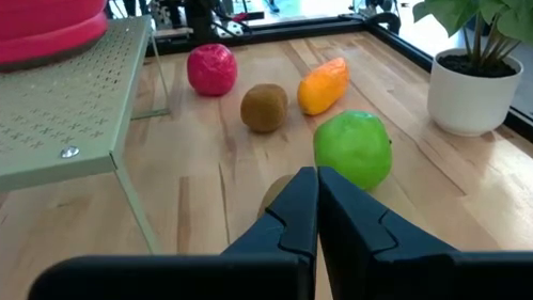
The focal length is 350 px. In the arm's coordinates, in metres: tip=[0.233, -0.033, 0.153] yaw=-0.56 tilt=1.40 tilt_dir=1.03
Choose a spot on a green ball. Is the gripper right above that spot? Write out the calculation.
Green ball: at (353, 150)
Spot straight below the gripper: below the image
Offset right in the image ≈ 0.037 m
Offset up in the image ≈ 0.171 m
Image right, in the arm's axes = (cos(yaw), sin(yaw)) = (cos(-0.56), sin(-0.56)) = (0.847, -0.531)
Image up, in the arm's axes = (-sin(yaw), cos(yaw)) = (0.531, 0.847)
Move = offset right · image right + offset up · image up = 0.037 · (0.847, -0.531) + 0.171 · (0.531, 0.847) = (0.122, 0.125) m
New position = tip + move = (0.233, -0.033) + (0.122, 0.125) = (0.355, 0.092) m
Distance to move = √(0.122² + 0.125²) = 0.175 m
Lined up (within 0.02 m)? 0.175 ≥ 0.02, so no
